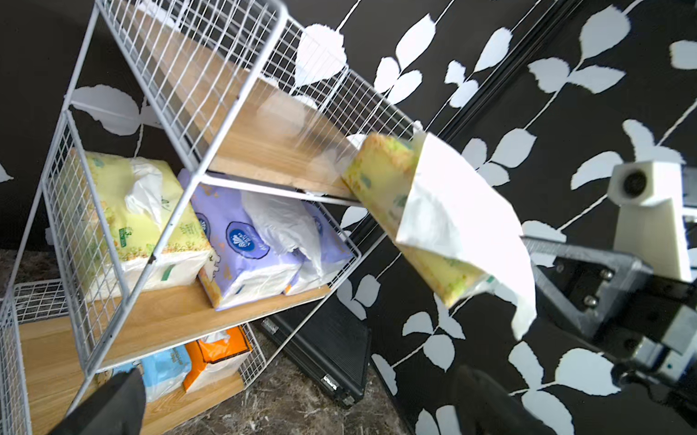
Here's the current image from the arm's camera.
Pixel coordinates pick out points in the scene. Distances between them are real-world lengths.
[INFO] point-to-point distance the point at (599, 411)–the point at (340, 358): 0.481 m
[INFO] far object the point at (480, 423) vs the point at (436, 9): the point at (436, 9)
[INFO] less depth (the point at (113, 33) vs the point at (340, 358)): the point at (113, 33)
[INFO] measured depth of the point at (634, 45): 0.690 m
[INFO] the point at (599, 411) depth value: 0.650 m
